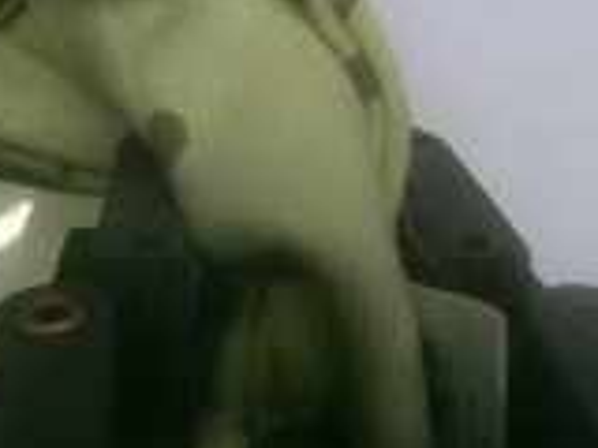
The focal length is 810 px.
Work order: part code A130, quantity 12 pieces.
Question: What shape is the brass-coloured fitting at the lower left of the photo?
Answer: It is round, like a ring.

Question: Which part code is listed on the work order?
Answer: The part code listed is A130.

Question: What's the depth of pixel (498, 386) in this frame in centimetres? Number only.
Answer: 7.5

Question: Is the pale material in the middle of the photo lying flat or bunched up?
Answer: It is bunched up and draped in folds.

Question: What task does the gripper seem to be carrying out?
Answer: It seems to be holding or picking up a piece of cloth.

